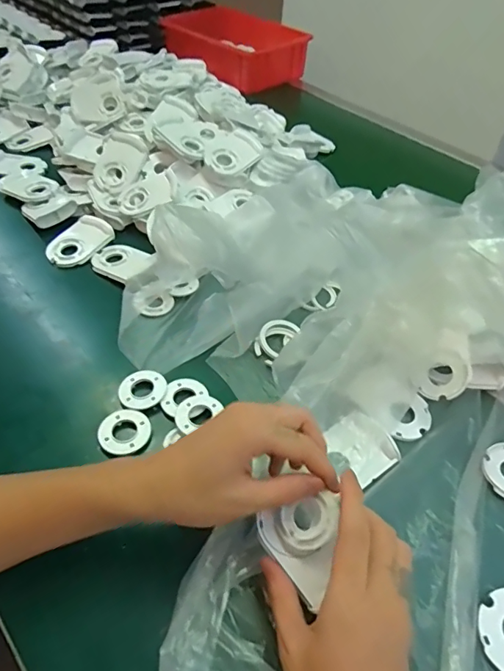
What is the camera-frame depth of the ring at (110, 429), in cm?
41.0
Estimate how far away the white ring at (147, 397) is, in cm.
44.1
